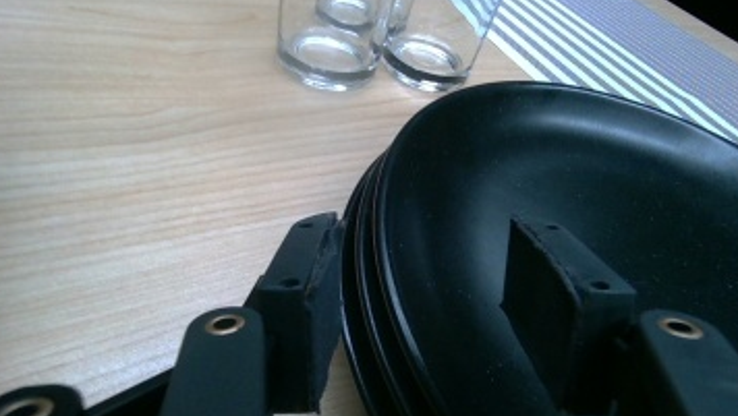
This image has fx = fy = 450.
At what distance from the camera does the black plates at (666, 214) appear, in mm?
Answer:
About 200 millimeters.
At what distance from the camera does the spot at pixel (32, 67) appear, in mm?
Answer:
About 208 millimeters.
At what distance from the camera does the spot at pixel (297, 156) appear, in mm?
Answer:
About 206 millimeters.
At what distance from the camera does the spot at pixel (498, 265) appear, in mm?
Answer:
About 163 millimeters.
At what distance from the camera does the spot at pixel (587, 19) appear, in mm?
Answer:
About 441 millimeters.
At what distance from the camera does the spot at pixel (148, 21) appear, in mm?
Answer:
About 257 millimeters.
